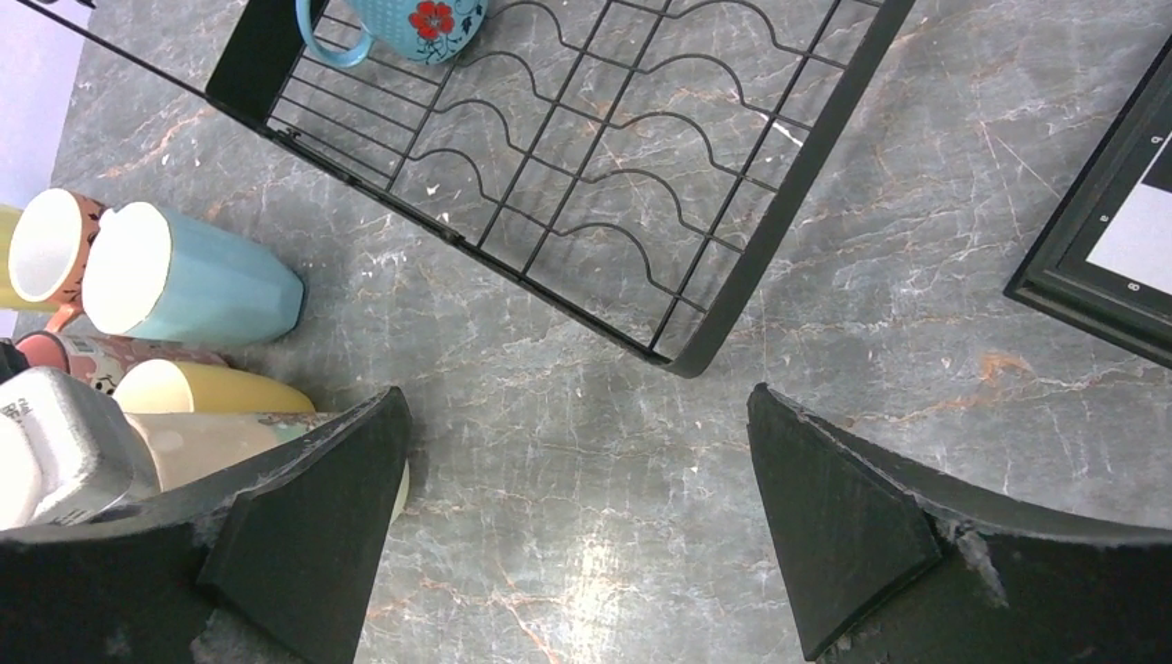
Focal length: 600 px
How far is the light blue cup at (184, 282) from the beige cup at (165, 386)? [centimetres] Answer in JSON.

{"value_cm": 6.2}

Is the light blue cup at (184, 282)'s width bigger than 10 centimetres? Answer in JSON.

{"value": false}

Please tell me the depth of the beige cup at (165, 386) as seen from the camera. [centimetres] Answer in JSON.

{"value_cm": 35.0}

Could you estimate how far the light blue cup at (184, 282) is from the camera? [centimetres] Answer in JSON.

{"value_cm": 35.4}

